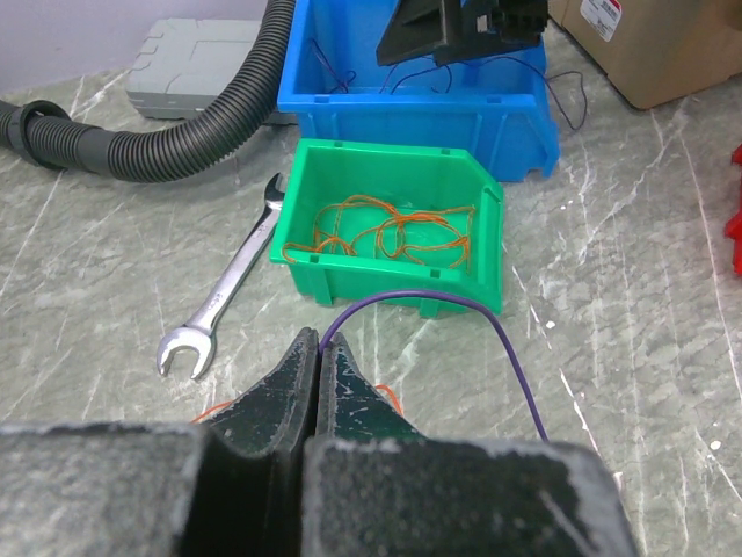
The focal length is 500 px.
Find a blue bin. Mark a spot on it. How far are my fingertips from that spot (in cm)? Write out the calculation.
Where the fingertips would meet: pixel (325, 340), depth ~ 14.9 cm
Blue bin: pixel (472, 107), depth ~ 38.7 cm
Forward = object depth - fingertip depth = 38.7 - 14.9 = 23.8 cm
Right of the fingertips ~ 10.4 cm
Down from the fingertips ~ -15.3 cm
Straight-line distance = sqrt(forward**2 + right**2 + down**2) = sqrt(23.8**2 + 10.4**2 + (-15.3)**2) = 30.1 cm
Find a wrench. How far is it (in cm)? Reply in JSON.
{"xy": [193, 337], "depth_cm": 42.8}
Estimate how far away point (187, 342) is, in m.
0.427
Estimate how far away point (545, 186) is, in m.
0.481
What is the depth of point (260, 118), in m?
0.463
